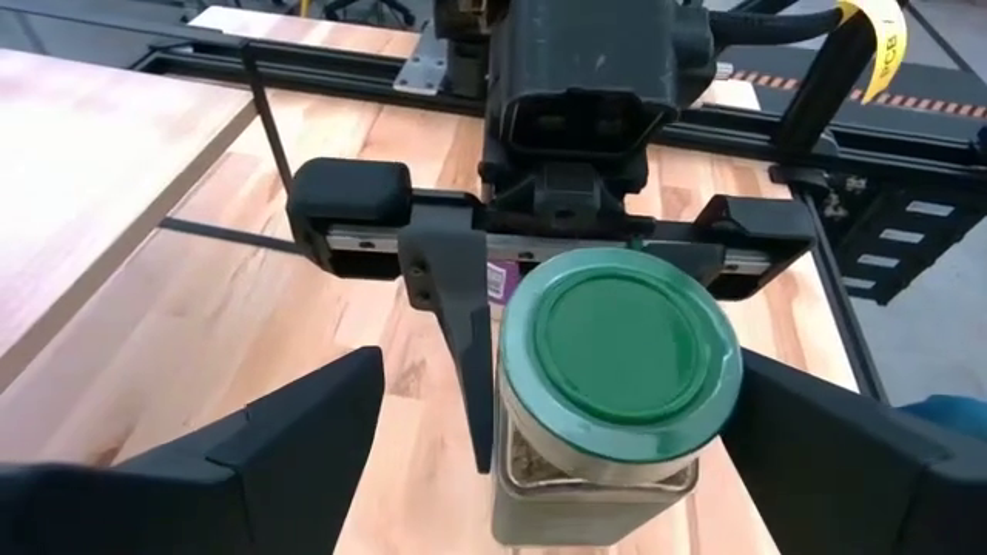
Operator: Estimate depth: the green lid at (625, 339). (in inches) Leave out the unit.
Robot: 3.6
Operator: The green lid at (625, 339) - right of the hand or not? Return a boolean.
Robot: true
